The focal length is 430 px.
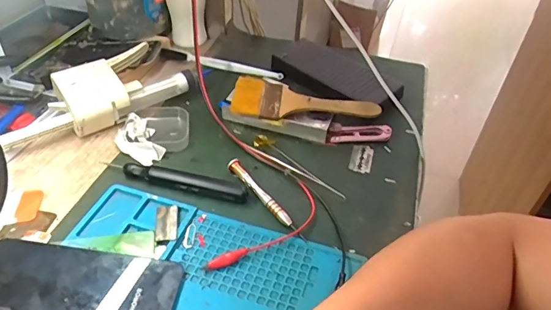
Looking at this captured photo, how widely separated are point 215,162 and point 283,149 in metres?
0.074

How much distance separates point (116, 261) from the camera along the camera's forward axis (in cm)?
34.9

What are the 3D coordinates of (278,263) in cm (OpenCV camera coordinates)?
(0.3, 9.1, 36.1)

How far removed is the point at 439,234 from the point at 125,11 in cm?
48.8

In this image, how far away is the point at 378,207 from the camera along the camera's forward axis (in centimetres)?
41.7

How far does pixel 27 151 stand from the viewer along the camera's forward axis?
1.497ft

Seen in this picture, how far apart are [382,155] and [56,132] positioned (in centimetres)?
34.6

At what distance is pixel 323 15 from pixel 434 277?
207.2 cm

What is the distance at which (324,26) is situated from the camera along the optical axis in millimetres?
2303

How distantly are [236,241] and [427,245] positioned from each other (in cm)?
15.9

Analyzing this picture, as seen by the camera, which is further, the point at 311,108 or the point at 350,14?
the point at 350,14

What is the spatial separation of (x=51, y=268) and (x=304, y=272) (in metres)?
0.201

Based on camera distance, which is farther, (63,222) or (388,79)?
(388,79)

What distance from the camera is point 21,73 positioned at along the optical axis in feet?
1.803

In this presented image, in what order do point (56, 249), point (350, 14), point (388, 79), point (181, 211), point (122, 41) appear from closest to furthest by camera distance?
point (56, 249) → point (181, 211) → point (388, 79) → point (122, 41) → point (350, 14)

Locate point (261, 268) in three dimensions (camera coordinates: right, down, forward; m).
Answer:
(-0.012, 0.094, 0.358)

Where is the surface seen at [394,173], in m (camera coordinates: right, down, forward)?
(0.123, 0.019, 0.446)

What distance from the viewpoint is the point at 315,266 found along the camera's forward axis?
0.361m

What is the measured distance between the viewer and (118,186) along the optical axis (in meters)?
0.412

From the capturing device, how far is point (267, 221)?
395mm

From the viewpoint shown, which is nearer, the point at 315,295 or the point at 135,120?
the point at 315,295

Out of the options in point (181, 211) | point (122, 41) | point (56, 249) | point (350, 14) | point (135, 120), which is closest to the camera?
point (56, 249)

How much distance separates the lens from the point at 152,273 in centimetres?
34.3
